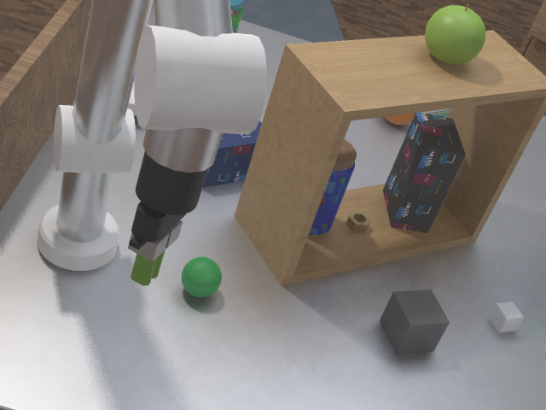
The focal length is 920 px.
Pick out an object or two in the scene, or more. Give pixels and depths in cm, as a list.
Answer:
- nut [358, 221]: 145.4 cm
- ball [201, 277]: 123.1 cm

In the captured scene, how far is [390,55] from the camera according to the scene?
1.271 m

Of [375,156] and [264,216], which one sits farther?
[375,156]

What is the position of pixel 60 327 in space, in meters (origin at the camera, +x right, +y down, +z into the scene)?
(-0.270, 0.155, 1.167)

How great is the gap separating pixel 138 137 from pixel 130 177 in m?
0.106

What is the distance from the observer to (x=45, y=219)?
1.257 m

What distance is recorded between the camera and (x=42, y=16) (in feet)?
10.058

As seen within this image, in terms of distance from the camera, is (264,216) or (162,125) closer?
(162,125)

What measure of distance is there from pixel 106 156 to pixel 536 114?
2.074ft

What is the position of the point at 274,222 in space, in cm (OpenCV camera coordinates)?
(0.2, 2.5, 131.5)

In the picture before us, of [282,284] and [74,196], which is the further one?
[282,284]

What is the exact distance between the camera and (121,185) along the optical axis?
1403 mm

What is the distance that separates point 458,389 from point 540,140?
2.411 feet

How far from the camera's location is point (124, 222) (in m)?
1.343

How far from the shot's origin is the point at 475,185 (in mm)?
1477

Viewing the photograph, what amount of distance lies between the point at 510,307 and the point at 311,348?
325 millimetres

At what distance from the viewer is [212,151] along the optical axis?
2.544 ft

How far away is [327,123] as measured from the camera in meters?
1.167
